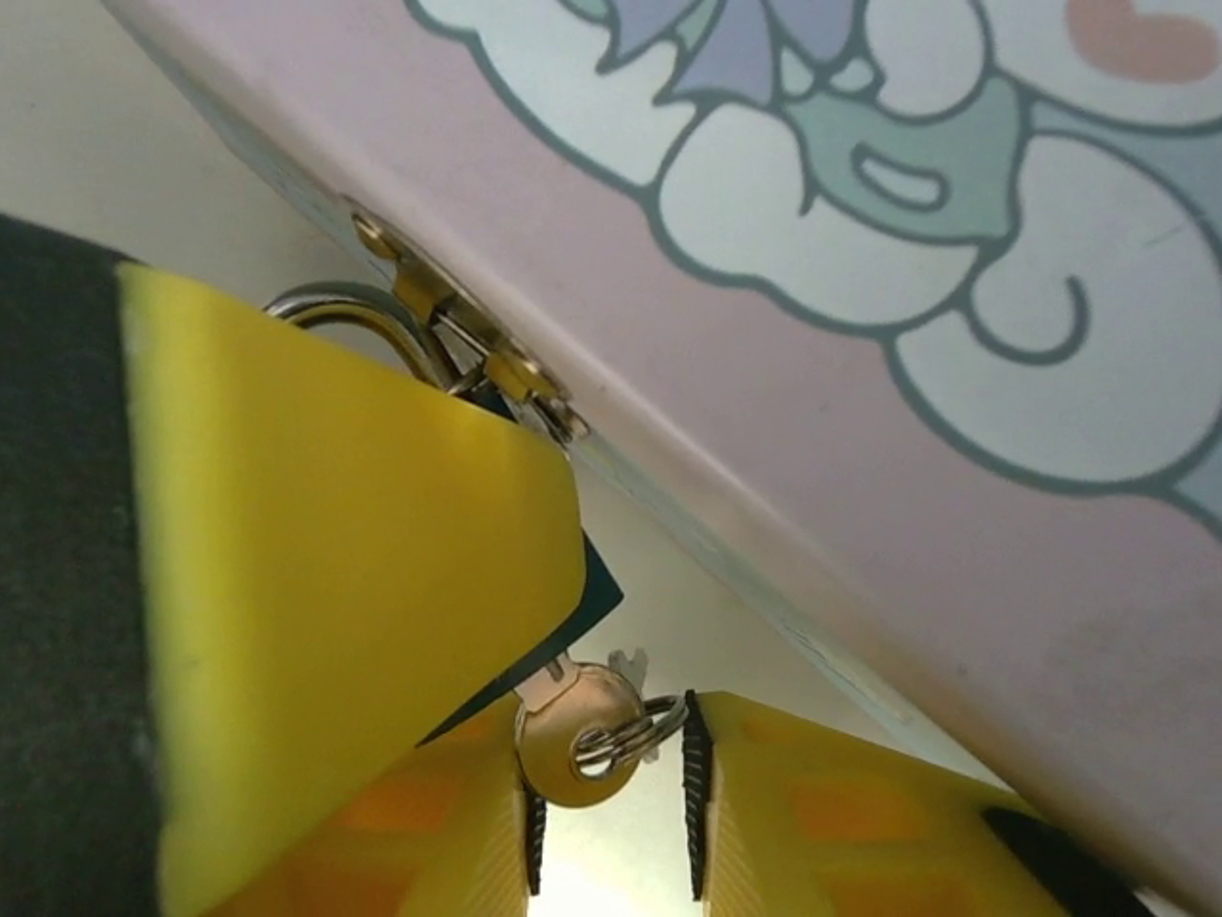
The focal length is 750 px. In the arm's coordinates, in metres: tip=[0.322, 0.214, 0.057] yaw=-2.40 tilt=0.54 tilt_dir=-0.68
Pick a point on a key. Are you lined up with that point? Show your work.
Key: at (575, 734)
Spot straight below the gripper: (617, 727)
Offset right in the image ≈ -0.004 m
Offset up in the image ≈ 0.002 m
Image right, in the arm's axes = (cos(yaw), sin(yaw)) = (cos(-2.40), sin(-2.40)) = (-0.737, -0.675)
Image up, in the arm's axes = (-sin(yaw), cos(yaw)) = (0.675, -0.737)
Move = offset right × image right + offset up × image up = -0.004 × (-0.737, -0.675) + 0.002 × (0.675, -0.737) = (0.004, 0.001) m
New position = tip + move = (0.322, 0.214) + (0.004, 0.001) = (0.326, 0.215) m
Length of the move = √(0.004² + 0.001²) = 0.004 m
Lined up (within 0.02 m)? 0.004 < 0.02, so yes
